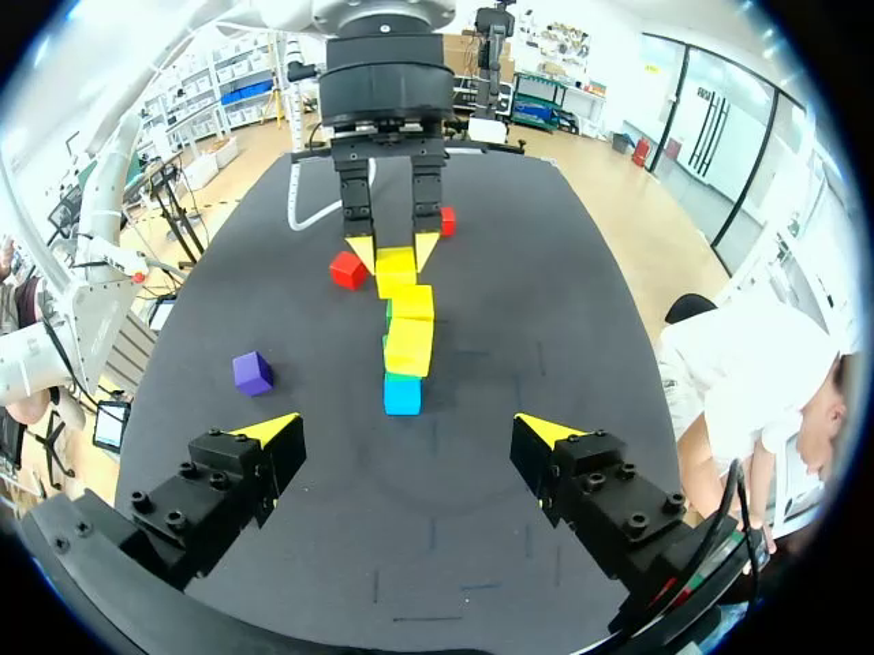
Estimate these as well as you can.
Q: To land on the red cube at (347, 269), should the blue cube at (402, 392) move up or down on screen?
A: up
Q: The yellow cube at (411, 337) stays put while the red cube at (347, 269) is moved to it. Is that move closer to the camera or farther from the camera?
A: closer
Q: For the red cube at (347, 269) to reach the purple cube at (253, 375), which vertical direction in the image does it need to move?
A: down
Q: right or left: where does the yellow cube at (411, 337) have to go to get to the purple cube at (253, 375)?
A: left
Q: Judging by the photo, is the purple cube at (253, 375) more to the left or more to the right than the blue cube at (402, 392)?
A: left
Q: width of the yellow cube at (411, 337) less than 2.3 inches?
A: Yep.
